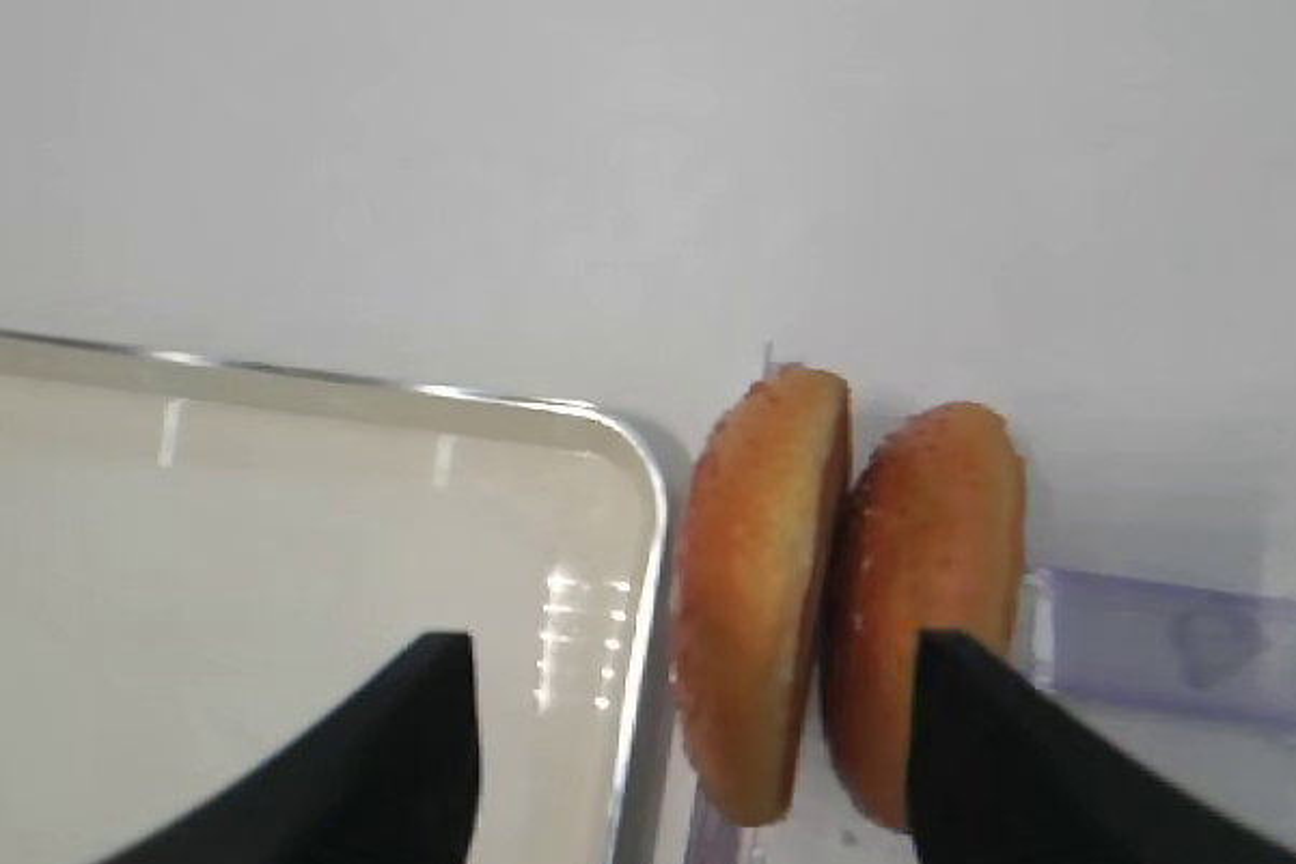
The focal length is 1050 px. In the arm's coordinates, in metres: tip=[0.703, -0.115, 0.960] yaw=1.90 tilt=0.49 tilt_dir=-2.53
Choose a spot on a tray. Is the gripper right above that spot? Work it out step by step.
Tray: at (231, 537)
Going straight down, the gripper lands at: (740, 660)
Error right in the image ≈ -0.159 m
Error up in the image ≈ 0.025 m
Image right, in the arm's axes = (cos(yaw), sin(yaw)) = (cos(1.90), sin(1.90)) = (-0.323, 0.946)
Image up, in the arm's axes = (-sin(yaw), cos(yaw)) = (-0.946, -0.323)
Move = error right · image right + error up · image up = -0.159 · (-0.323, 0.946) + 0.025 · (-0.946, -0.323) = (0.028, -0.158) m
New position = tip + move = (0.703, -0.115) + (0.028, -0.158) = (0.731, -0.273) m
Distance to move = √(0.028² + (-0.158)²) = 0.160 m
Lined up (within 0.02 m)? 0.160 ≥ 0.02, so no
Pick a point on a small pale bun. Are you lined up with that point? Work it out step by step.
Small pale bun: at (768, 483)
Going straight down, the gripper lands at: (740, 660)
Error right in the image ≈ 0.005 m
Error up in the image ≈ 0.030 m
Image right, in the arm's axes = (cos(yaw), sin(yaw)) = (cos(1.90), sin(1.90)) = (-0.323, 0.946)
Image up, in the arm's axes = (-sin(yaw), cos(yaw)) = (-0.946, -0.323)
Move = error right · image right + error up · image up = 0.005 · (-0.323, 0.946) + 0.030 · (-0.946, -0.323) = (-0.030, -0.005) m
New position = tip + move = (0.703, -0.115) + (-0.030, -0.005) = (0.673, -0.120) m
Distance to move = √((-0.030)² + (-0.005)²) = 0.030 m
Lined up (within 0.02 m)? 0.030 ≥ 0.02, so no
